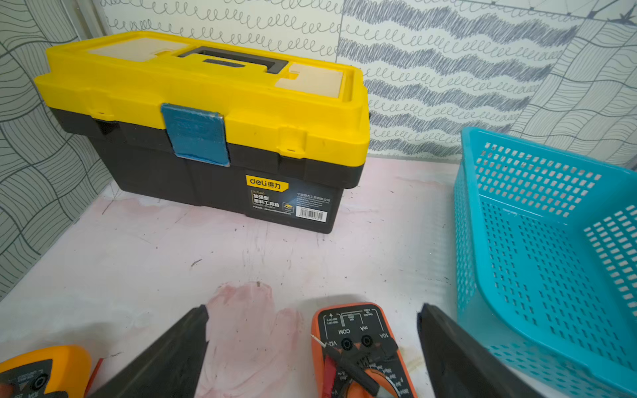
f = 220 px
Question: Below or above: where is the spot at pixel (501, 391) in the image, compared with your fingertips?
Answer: Below.

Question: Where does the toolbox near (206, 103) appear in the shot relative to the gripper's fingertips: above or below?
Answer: Above.

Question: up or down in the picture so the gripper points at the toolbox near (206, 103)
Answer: Up.

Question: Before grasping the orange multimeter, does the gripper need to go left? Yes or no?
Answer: No.

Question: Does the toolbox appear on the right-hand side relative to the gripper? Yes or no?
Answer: No.

